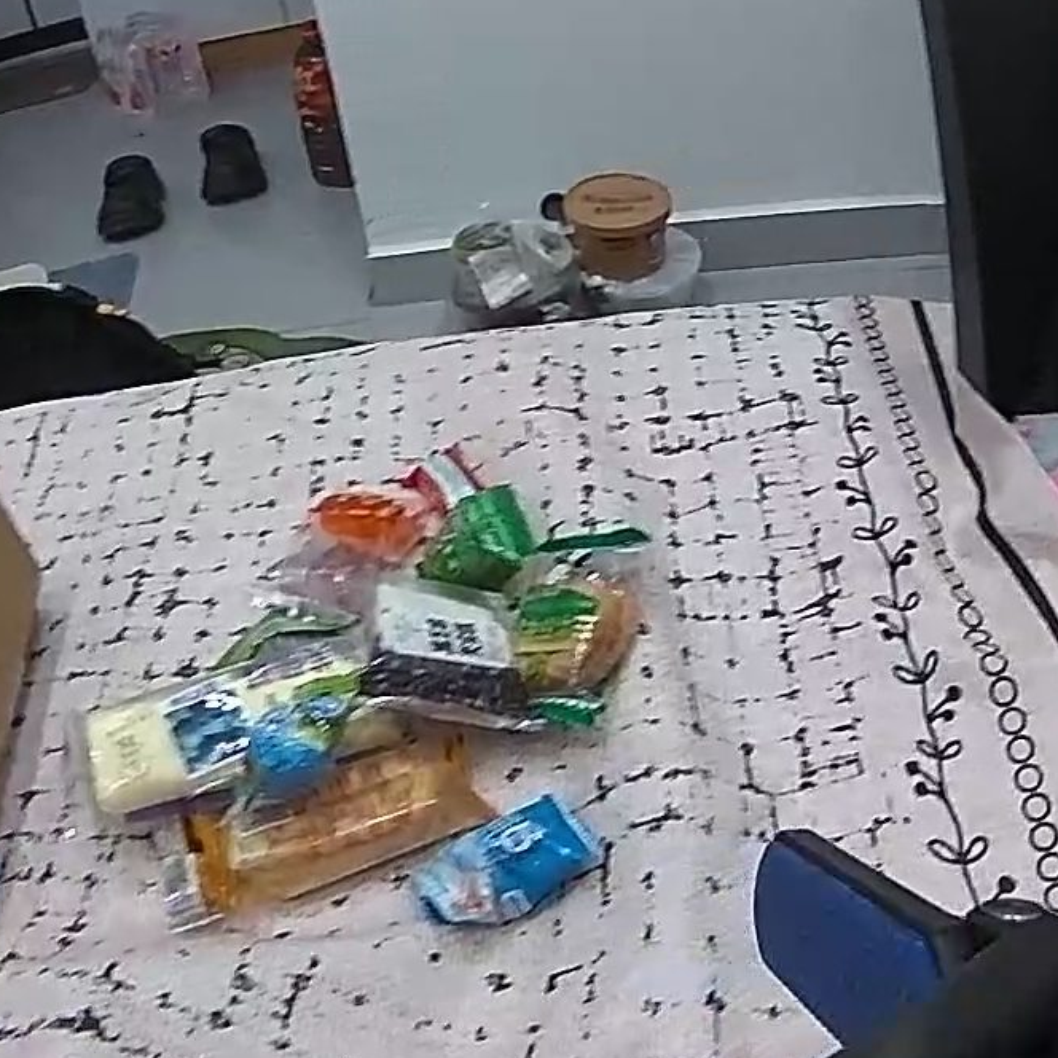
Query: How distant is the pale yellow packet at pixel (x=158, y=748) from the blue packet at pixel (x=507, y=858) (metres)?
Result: 0.135 m
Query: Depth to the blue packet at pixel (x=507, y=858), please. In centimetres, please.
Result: 38.2 cm
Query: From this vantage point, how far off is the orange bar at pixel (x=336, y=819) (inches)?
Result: 16.0 in
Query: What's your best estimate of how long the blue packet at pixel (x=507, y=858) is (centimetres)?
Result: 6.4 cm
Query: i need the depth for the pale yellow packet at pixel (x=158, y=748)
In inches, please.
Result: 16.9 in
